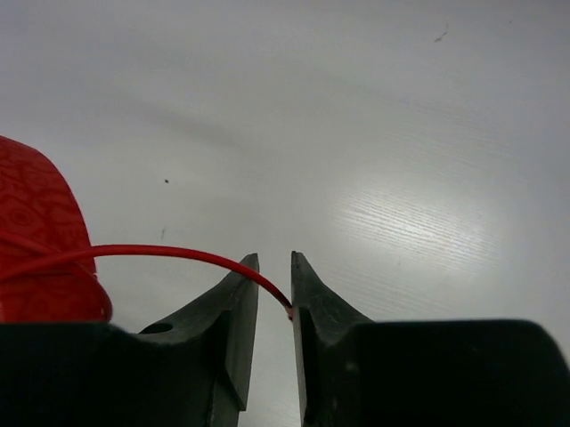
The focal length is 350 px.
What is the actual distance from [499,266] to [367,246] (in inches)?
4.98

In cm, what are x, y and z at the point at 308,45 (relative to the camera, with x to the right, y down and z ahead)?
(2.6, -20.2, 41.5)

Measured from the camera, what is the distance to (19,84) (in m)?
0.443

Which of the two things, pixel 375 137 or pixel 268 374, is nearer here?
pixel 268 374

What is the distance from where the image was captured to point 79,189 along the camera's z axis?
1.312 feet

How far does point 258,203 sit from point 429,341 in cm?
34.7

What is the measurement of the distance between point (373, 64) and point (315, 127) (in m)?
0.102

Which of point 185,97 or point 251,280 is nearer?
point 251,280

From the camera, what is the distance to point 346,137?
0.384 m

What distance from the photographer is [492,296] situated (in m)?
0.331

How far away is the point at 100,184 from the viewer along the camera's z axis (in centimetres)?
39.9

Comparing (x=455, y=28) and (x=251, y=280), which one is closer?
(x=251, y=280)

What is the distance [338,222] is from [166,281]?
18.8 cm

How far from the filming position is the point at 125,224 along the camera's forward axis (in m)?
0.384

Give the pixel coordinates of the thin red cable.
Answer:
(178, 253)

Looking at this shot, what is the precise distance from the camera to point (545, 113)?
0.368 m

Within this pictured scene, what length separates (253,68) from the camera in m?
0.415

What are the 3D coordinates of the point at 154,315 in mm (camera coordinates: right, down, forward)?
(-135, 101, 358)
